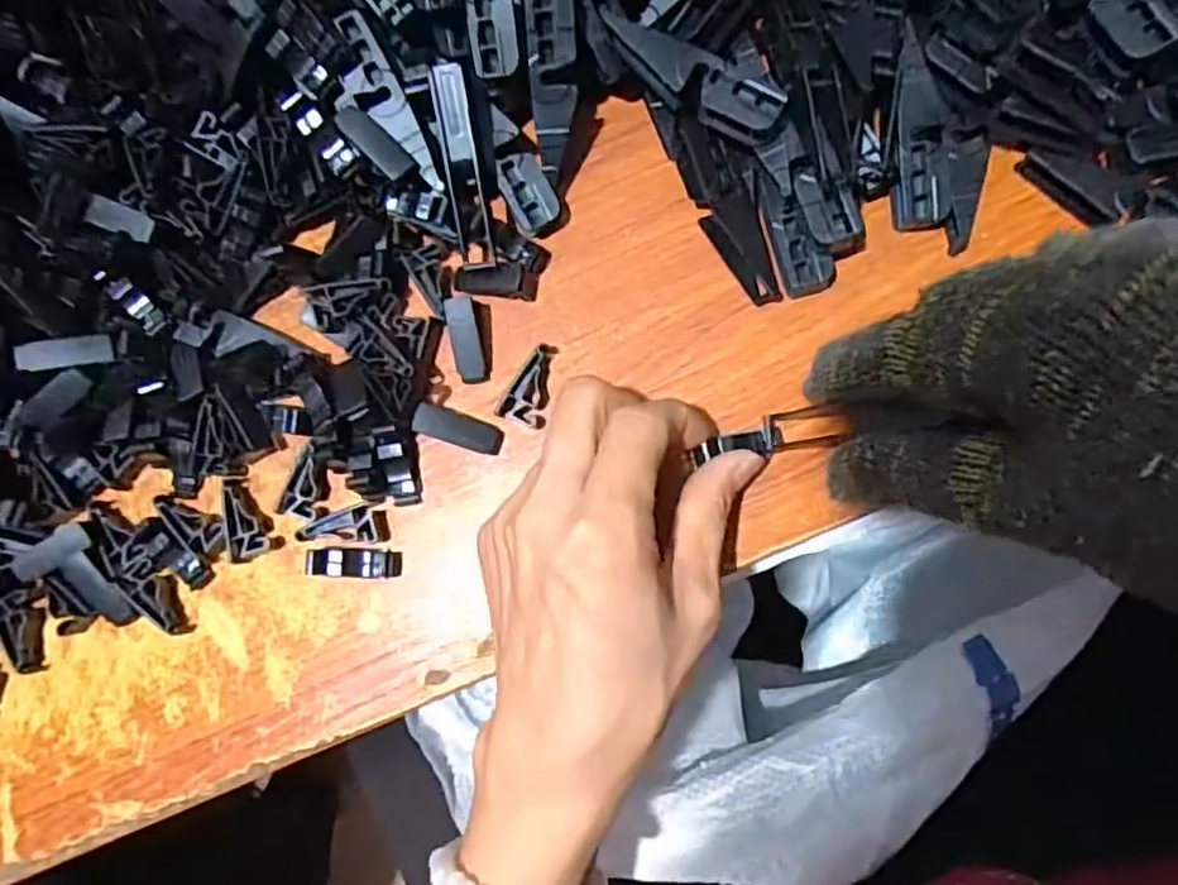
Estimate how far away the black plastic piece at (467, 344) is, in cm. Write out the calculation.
Edges: (463, 294), (474, 384)
Real size ≈ 3.3 cm
Size in pixels = √((474 - 463)² + (384 - 294)²) = 91 px
Focal length ≈ 750 px
Distance from the camera = focal length · real size / size in pixels = 750 · 3.3 / 91 = 27.2 cm
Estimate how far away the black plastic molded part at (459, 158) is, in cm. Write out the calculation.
Edges: (453, 61), (486, 263)
Real size ≈ 7.1 cm
Size in pixels = √((486 - 453)² + (263 - 61)²) = 205 px
Distance from the camera = focal length · real size / size in pixels = 750 · 7.1 / 205 = 26.0 cm
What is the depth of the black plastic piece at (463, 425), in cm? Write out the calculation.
Edges: (413, 414), (502, 443)
Real size ≈ 3.4 cm
Size in pixels = √((502 - 413)² + (443 - 414)²) = 94 px
Distance from the camera = focal length · real size / size in pixels = 750 · 3.4 / 94 = 27.1 cm
